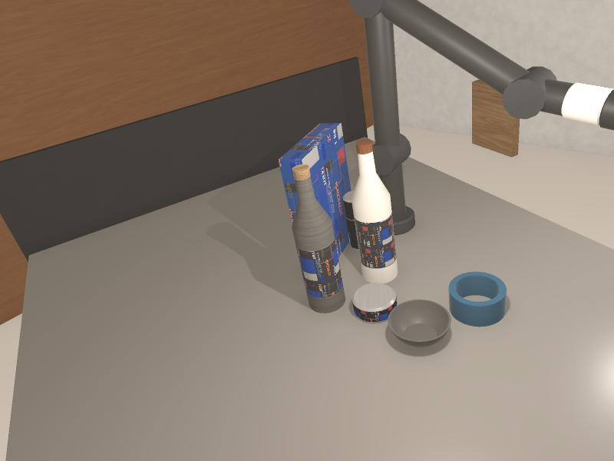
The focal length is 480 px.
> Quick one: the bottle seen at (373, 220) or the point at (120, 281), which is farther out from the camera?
The point at (120, 281)
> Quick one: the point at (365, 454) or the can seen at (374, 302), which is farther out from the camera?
The can seen at (374, 302)
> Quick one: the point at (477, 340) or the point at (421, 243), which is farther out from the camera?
The point at (421, 243)
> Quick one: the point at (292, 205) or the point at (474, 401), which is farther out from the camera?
The point at (292, 205)
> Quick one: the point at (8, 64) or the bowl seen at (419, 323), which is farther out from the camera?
The point at (8, 64)
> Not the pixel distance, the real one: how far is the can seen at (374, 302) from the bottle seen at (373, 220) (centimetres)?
~15.7 cm
